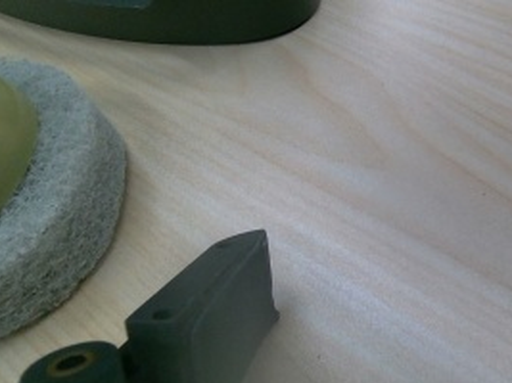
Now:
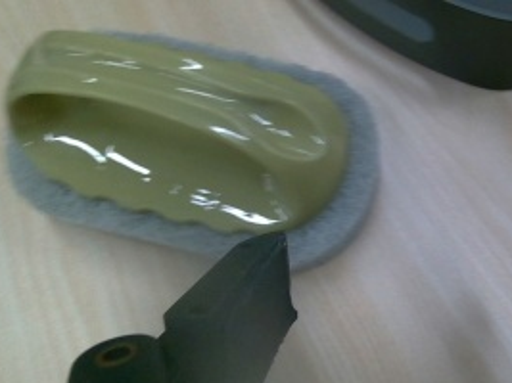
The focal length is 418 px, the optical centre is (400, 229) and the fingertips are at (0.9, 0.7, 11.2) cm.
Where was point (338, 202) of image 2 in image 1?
[25, 194]
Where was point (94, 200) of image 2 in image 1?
out of view
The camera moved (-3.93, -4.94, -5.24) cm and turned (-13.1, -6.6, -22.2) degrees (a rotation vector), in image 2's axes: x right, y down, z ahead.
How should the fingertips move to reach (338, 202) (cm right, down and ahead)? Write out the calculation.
Same point in image 1: (25, 194)
Lens distortion: small
Without the rotation = (25, 194) rotated by (13.1, 6.6, 22.2) degrees = (135, -28)
Shift in y = -28 - 202 = -230 px
Pixels from centre = -28 - 229 = -257 px
Depth = (focal length * move down - pixels from centre * move ahead) / shift = (418 * (-4.94) - (-257) * (-5.24)) / (-230) = (-2064.92 - 1346.68) / (-230) = -3411.6 / (-230) = 14.8 cm
Right of the camera = (x - centre x) * depth / focal length = (338 - 400) * 14.8 / 418 = -2.2 cm
Down from the camera = (y - centre y) * depth / focal length = (202 - 229) * 14.8 / 418 = -1.0 cm
Offset = (right, down, depth) - fingertips = (-2.2, -1.0, 14.8) - (0.9, 0.7, 11.2) = (-3.1, -1.7, 3.6) cm
Between the fingers? no
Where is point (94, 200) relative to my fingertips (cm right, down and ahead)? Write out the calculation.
Same point in image 1: out of view, so can't triangulate
Depth: about 14.4 cm
Right of the camera = (x - centre x) * depth / focal length = (94 - 400) * 14.4 / 418 = -10.5 cm
Down from the camera = (y - centre y) * depth / focal length = (200 - 229) * 14.4 / 418 = -1.0 cm
Offset = (right, down, depth) - fingertips = (-10.5, -1.0, 14.4) - (0.9, 0.7, 11.2) = (-11.4, -1.7, 3.2) cm
Between the fingers? no
